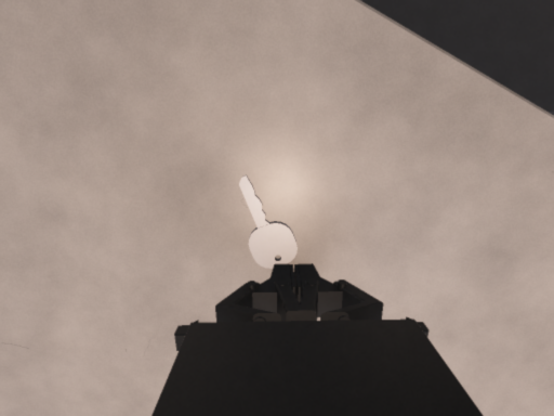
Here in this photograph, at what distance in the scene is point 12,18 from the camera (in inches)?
5.28

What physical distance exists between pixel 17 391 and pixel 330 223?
24.5 cm

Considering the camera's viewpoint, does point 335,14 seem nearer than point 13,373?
Yes

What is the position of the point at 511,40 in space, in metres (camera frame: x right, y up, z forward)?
(0.420, 0.300, 0.504)

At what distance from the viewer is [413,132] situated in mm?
148

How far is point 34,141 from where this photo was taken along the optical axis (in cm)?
15.0

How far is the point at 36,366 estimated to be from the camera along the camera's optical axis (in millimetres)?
190

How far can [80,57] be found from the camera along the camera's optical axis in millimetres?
139

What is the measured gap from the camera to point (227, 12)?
133 millimetres

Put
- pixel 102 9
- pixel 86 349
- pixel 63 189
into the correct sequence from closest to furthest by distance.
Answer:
1. pixel 102 9
2. pixel 63 189
3. pixel 86 349

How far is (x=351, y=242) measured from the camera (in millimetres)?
165

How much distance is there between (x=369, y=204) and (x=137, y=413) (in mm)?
217

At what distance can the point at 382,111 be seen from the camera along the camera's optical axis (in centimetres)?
14.5

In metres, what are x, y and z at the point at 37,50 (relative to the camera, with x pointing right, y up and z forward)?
(-0.117, 0.077, 0.138)

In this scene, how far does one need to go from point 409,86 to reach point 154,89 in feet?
0.42

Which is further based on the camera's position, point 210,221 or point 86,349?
point 86,349

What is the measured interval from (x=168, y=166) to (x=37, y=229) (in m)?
0.09

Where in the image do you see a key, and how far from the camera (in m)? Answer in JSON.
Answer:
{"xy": [267, 233], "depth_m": 0.160}
